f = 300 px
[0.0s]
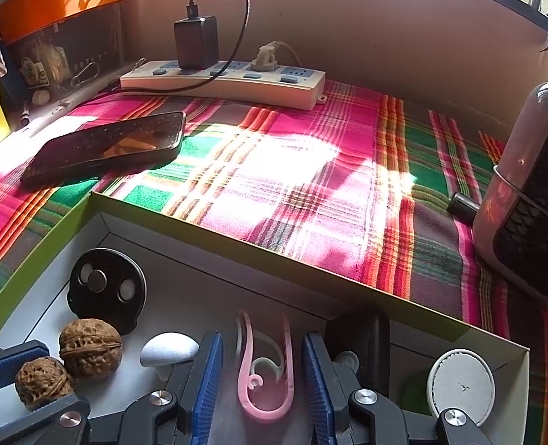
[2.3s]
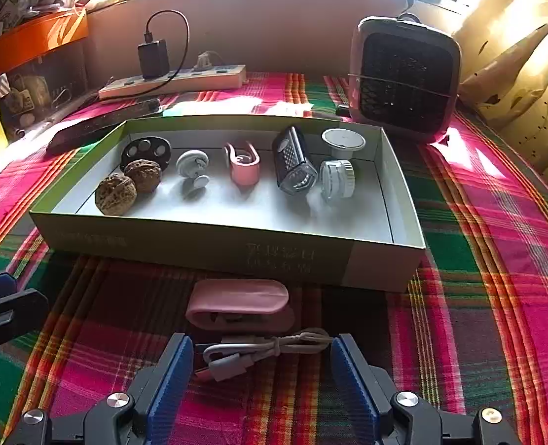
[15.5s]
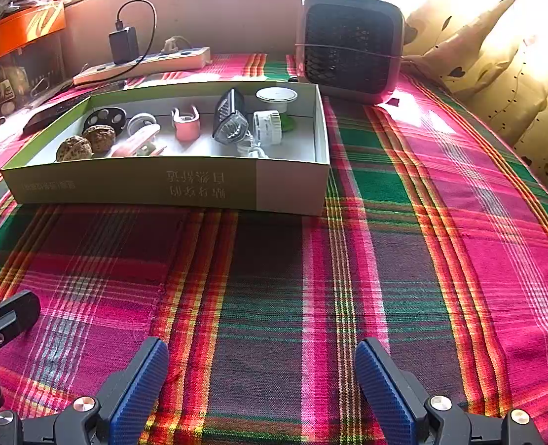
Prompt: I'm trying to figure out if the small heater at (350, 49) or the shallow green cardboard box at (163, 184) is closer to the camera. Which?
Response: shallow green cardboard box

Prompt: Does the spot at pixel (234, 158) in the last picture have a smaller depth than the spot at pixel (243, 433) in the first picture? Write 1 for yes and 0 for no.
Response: 0

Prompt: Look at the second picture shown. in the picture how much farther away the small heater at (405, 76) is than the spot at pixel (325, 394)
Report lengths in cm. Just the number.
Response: 14.7

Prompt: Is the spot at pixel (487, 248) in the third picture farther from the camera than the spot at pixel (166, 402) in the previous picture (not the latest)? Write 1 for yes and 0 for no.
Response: 1

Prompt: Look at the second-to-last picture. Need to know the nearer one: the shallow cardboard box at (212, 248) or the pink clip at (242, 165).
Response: shallow cardboard box

